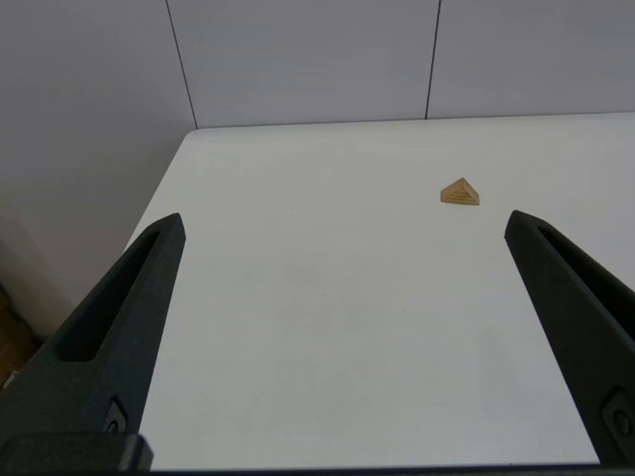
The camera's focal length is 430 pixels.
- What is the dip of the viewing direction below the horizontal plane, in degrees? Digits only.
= 40
